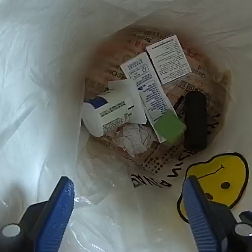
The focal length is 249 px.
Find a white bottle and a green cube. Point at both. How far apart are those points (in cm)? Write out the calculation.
White bottle: at (108, 113), depth ~ 30.9 cm
Green cube: at (171, 128), depth ~ 32.8 cm
Gap in the image plane ~ 8.4 cm
Depth gap = 32.8 - 30.9 = 1.9 cm
Distance = sqrt(gap in the image plane**2 + depth gap**2) = sqrt(8.4**2 + 1.9**2) = 8.6 cm
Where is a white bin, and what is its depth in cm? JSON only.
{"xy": [31, 46], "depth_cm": 12.1}
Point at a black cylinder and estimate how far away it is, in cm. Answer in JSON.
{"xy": [196, 119], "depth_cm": 34.7}
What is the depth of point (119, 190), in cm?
25.8
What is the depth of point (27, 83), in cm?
13.5
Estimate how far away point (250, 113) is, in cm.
27.4
